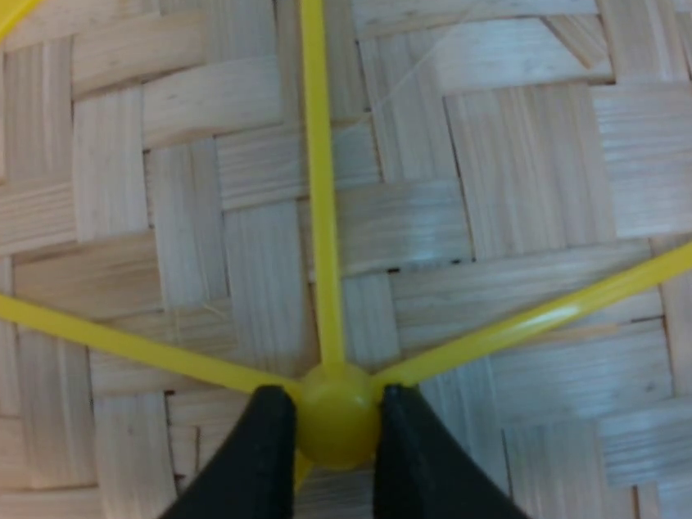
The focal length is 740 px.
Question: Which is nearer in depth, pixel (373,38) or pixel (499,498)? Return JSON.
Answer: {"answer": "pixel (499,498)"}

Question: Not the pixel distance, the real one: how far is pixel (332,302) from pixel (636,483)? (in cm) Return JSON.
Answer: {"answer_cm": 6.0}

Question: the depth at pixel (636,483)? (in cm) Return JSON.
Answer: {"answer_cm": 12.8}

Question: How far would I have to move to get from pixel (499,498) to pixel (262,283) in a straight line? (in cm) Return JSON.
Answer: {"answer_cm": 5.9}

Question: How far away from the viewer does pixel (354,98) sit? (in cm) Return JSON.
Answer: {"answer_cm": 13.1}

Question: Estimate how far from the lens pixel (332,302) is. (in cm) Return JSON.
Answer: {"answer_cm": 12.6}

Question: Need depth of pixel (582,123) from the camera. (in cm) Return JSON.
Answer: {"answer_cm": 13.1}

